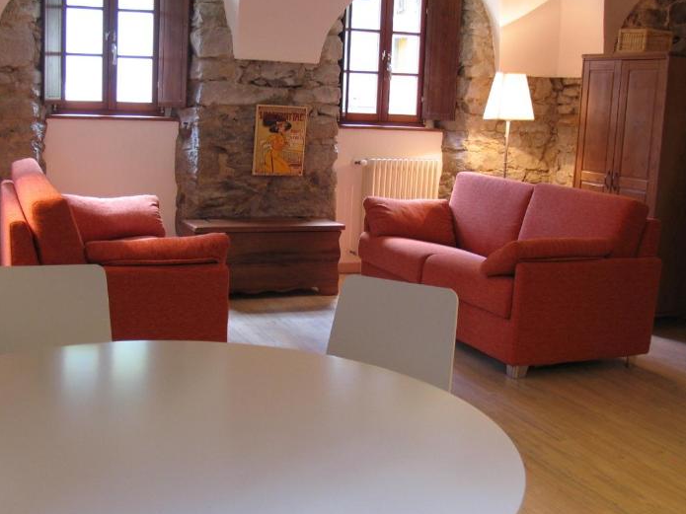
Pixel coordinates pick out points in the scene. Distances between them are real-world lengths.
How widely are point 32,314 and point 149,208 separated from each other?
3.01 m

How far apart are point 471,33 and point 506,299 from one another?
3584mm

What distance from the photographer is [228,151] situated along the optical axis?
21.8 ft

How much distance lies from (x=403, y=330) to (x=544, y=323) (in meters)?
2.37

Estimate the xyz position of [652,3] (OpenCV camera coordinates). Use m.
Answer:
(2.26, -1.85, 6.82)

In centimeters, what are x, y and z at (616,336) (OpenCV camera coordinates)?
(148, 43, 499)

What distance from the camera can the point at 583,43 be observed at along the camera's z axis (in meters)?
7.12

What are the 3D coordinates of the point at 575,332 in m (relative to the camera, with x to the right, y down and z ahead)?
(1.23, 0.40, 4.86)

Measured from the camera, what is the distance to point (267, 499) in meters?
1.40

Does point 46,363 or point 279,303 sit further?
point 279,303

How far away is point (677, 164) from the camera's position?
6.07m

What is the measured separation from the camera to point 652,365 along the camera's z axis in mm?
5213

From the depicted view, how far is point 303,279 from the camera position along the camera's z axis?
6482 mm

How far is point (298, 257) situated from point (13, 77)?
233 centimetres

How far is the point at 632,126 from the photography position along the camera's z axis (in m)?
6.20

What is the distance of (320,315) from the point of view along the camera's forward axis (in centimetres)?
597

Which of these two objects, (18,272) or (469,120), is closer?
(18,272)

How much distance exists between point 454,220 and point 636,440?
253 cm

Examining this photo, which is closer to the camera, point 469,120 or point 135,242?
point 135,242

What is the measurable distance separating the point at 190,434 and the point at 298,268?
4801mm

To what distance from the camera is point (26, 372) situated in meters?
1.97

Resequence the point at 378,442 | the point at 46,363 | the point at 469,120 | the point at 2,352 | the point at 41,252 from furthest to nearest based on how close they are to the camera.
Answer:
the point at 469,120, the point at 41,252, the point at 2,352, the point at 46,363, the point at 378,442

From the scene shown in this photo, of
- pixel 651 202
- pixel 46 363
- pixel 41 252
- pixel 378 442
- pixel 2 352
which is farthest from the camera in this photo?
pixel 651 202
